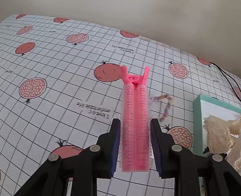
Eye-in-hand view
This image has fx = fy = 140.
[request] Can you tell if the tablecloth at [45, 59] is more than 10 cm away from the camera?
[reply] Yep
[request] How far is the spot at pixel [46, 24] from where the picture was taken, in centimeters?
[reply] 42.3 cm
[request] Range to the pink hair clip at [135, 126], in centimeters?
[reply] 11.2 cm
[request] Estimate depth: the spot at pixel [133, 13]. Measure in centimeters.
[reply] 43.0 cm
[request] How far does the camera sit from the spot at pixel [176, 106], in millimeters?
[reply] 286 mm
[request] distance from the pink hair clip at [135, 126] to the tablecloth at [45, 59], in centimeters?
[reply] 31.9 cm
